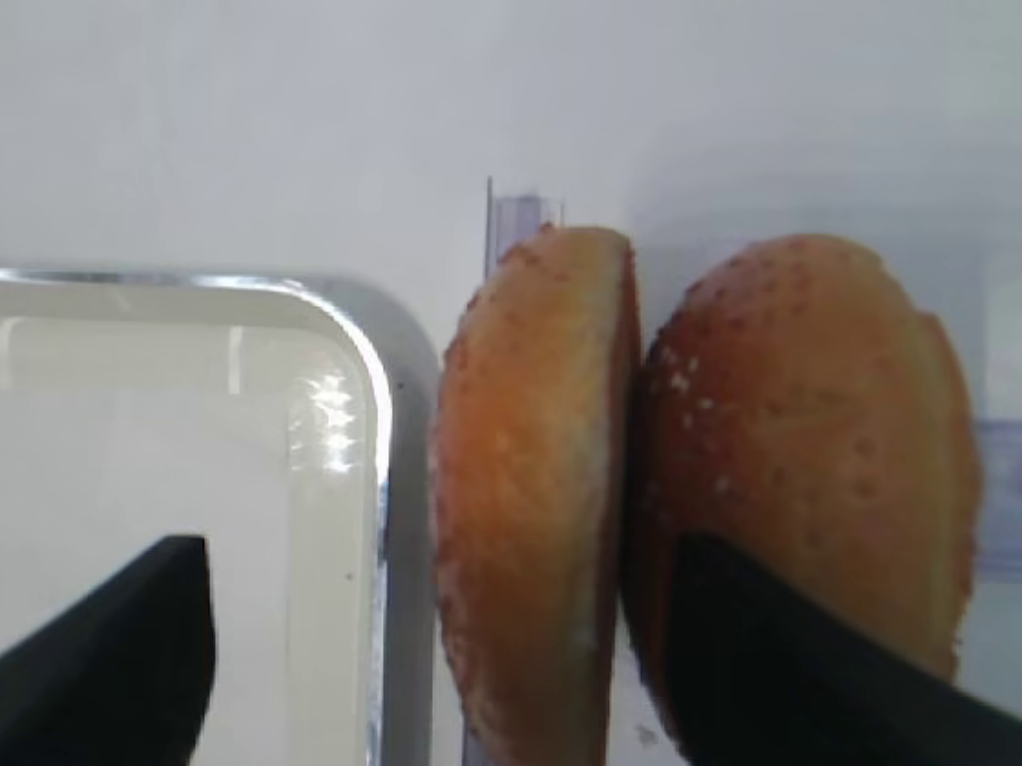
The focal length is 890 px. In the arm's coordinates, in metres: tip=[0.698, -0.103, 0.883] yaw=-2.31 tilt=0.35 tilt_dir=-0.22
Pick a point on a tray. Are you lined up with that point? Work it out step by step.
Tray: pixel (128, 475)
Where the gripper would land: (440, 592)
Offset right in the picture ≈ -0.096 m
Offset up in the picture ≈ -0.001 m
Picture right, in the arm's axes = (cos(yaw), sin(yaw)) = (cos(-2.31), sin(-2.31)) = (-0.674, -0.739)
Picture up, in the arm's axes = (-sin(yaw), cos(yaw)) = (0.739, -0.674)
Move = offset right × picture right + offset up × picture up = -0.096 × (-0.674, -0.739) + (-0.001) × (0.739, -0.674) = (0.064, 0.072) m
Goal = tip + move = (0.698, -0.103) + (0.064, 0.072) = (0.762, -0.031) m
Length of the move = √(0.064² + 0.072²) = 0.096 m
Lined up (within 0.02 m)? 0.096 ≥ 0.02, so no
